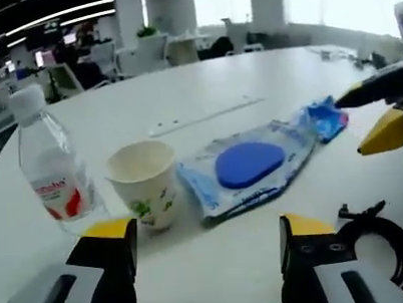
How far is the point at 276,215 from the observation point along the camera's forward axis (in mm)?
221

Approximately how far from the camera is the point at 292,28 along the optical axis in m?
2.238

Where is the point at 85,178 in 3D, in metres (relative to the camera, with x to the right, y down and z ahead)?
(-0.103, 0.027, 0.169)

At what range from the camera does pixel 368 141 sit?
14.7cm

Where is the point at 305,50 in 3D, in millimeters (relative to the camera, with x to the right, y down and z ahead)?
(677, -627, 1130)

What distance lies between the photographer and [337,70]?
2.353 ft

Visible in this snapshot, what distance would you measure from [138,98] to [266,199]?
50.3 centimetres

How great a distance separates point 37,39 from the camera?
201.5 cm

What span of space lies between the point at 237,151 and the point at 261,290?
20.0 cm

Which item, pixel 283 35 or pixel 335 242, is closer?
pixel 335 242

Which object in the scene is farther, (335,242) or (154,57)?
(154,57)

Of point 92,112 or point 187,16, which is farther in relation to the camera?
point 187,16

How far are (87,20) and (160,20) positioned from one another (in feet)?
6.871

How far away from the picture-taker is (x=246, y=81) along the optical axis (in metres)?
0.637

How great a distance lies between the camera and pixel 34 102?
0.405 ft

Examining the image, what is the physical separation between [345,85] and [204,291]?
2.253ft

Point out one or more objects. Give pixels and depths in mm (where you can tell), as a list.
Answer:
- paper cup (142, 183): 175 mm
- capped water bottle (53, 173)
- smaller blue packet (324, 117): 361 mm
- coiled black cable (376, 241)
- white table (212, 282): 167 mm

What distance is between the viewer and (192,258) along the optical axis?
0.627ft
